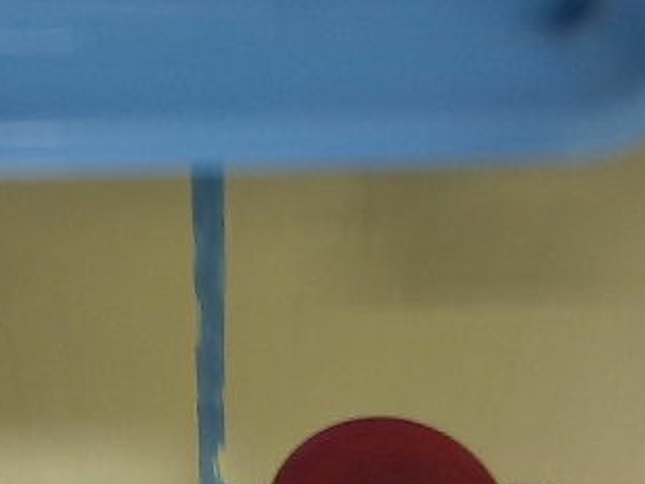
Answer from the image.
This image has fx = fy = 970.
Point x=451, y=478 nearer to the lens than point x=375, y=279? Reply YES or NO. YES
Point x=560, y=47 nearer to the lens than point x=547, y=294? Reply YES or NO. YES
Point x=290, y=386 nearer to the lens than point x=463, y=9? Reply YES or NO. NO
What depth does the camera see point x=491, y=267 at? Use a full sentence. From the viewpoint of this photo, point x=491, y=267 is 0.325 m away.
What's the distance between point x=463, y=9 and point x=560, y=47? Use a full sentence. The distance separating point x=463, y=9 and point x=560, y=47 is roughly 0.028 m.
